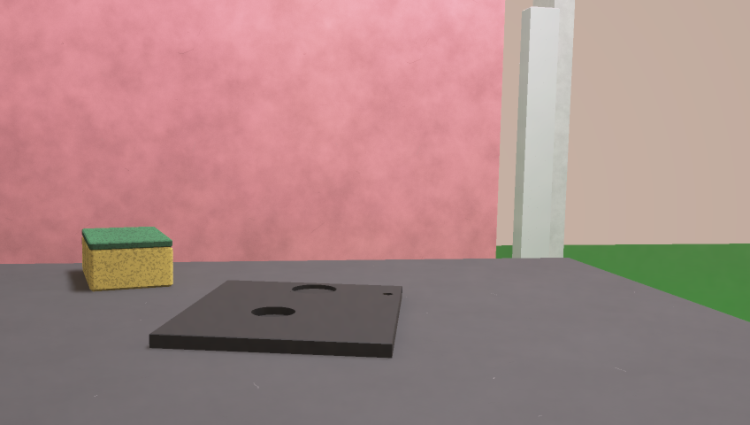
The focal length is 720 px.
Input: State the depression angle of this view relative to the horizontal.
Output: 6 deg.
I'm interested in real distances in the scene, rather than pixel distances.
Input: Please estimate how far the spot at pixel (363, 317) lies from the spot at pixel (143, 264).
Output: 8.7 inches.
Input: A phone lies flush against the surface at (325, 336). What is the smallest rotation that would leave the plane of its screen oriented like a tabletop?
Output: 1 deg.
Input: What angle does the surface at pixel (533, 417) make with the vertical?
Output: 90 deg.
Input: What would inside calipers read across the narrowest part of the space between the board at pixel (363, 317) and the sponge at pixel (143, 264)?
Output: 2.0 inches.
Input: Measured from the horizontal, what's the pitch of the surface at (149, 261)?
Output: 90 deg.
